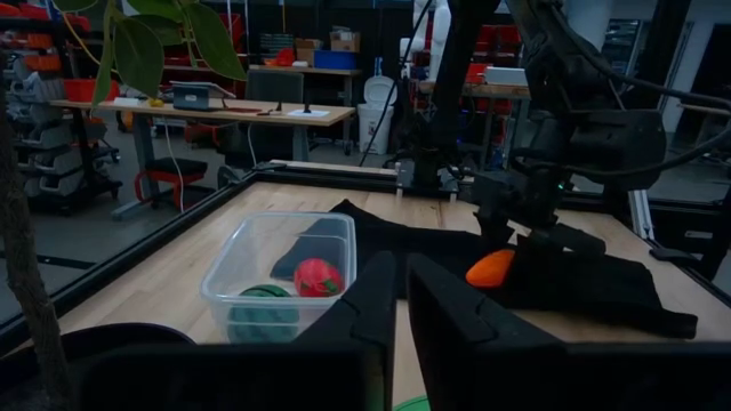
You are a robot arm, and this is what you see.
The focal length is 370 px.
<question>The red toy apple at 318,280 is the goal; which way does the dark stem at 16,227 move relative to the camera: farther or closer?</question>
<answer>Farther</answer>
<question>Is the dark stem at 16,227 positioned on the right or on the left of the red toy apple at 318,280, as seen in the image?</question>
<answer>Left</answer>
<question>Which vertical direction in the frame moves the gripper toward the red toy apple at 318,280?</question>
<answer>Down</answer>
